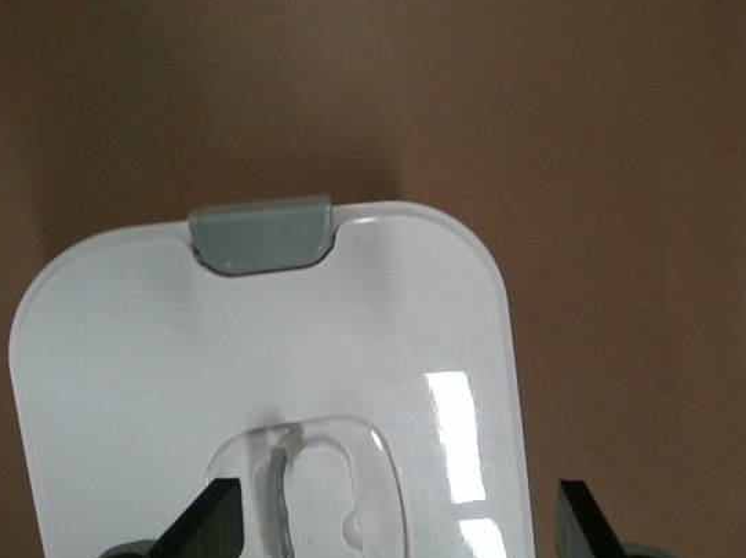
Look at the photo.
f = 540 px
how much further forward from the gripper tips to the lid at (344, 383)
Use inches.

4.0 inches

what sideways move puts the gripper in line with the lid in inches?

1.3 inches left

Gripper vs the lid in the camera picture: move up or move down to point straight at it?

up

